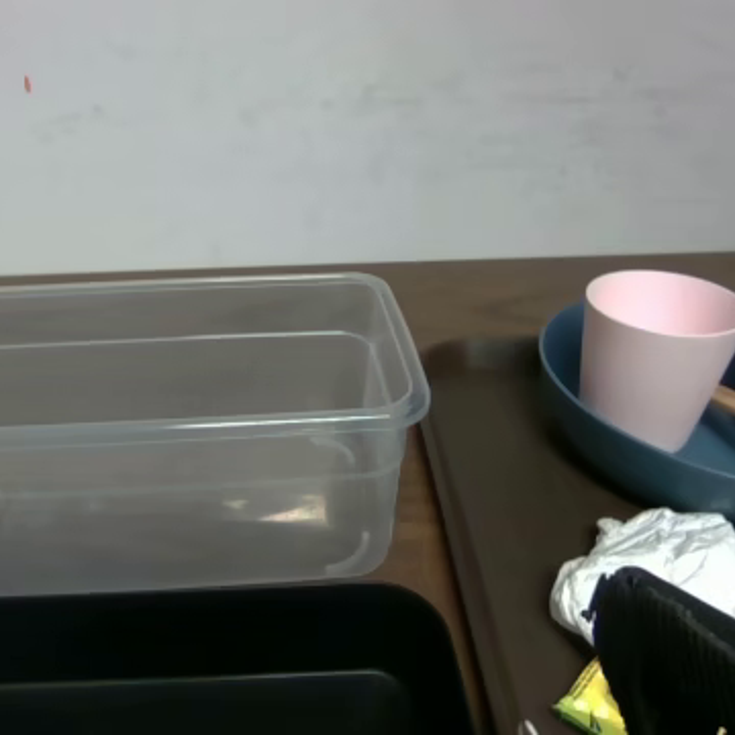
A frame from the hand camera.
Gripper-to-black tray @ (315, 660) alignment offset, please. right by 1.0 cm, then down by 14.4 cm
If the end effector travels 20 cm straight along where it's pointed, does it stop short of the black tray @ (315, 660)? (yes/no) no
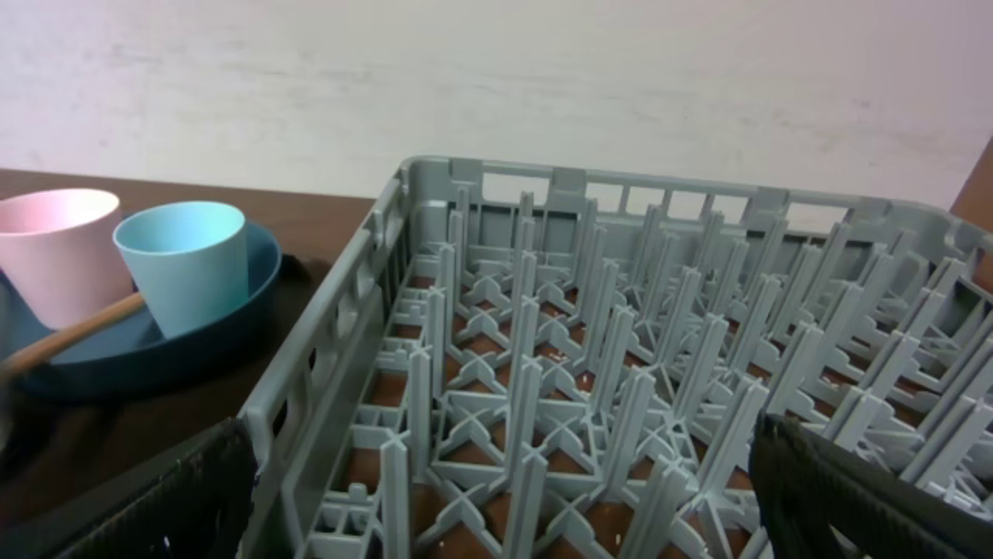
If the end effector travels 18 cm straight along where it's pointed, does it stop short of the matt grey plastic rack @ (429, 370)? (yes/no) no
